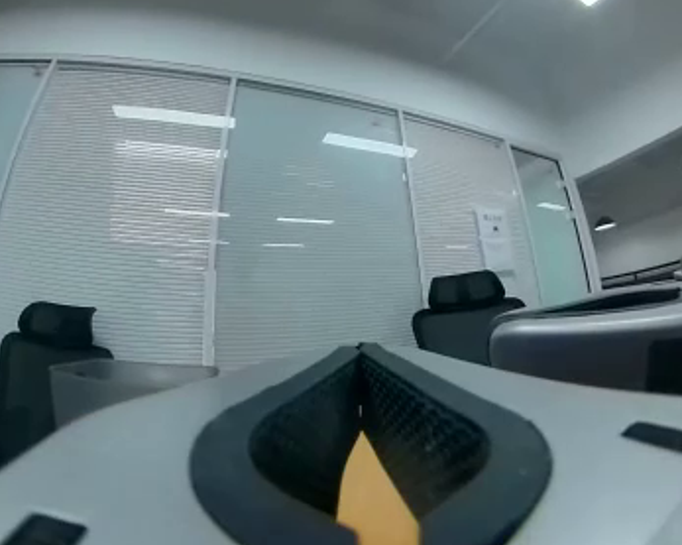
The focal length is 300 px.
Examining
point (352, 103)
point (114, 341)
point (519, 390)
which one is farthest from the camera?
point (352, 103)

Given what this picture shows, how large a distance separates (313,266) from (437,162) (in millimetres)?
1087

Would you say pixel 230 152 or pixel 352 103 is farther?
pixel 352 103

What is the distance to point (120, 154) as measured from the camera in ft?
3.802

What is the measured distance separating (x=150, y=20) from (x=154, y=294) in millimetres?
1624

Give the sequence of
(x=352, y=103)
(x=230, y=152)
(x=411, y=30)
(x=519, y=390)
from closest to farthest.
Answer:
(x=519, y=390), (x=230, y=152), (x=352, y=103), (x=411, y=30)

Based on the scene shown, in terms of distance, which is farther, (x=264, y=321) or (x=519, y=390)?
(x=264, y=321)

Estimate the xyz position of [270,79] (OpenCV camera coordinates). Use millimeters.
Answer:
(-421, -1073, 1420)

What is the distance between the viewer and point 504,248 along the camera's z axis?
1894 millimetres

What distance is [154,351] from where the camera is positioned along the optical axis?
116.8 cm

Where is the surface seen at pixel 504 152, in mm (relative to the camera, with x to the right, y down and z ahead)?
(1345, -921, 2080)

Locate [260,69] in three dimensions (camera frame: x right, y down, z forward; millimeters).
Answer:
(-493, -1157, 1431)

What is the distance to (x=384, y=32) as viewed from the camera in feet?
5.941

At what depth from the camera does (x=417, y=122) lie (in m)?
1.789

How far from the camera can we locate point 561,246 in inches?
88.14

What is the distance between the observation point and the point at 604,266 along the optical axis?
4044mm

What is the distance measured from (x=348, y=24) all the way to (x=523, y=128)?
183.5cm

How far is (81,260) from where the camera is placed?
1.079m

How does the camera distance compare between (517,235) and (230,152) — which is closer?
(230,152)

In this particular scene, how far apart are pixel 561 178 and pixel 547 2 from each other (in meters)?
1.720

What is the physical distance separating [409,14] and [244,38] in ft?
5.250

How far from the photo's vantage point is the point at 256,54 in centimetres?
142.9

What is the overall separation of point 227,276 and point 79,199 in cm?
77.9
